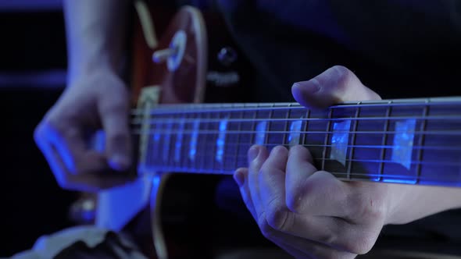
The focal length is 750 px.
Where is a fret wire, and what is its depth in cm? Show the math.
Location: (422, 139)
Edge pixels: (417, 175), (427, 101)
Span in pixels = sqrt((427 - 417)**2 + (175 - 101)**2) = 75 px
True span ~ 4.8 cm
Distance = focal length * true span / span in pixels = 750 * 4.8 / 75 = 48.0 cm
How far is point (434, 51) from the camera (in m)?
0.58
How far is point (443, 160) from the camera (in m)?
0.46
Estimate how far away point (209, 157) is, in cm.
69.2
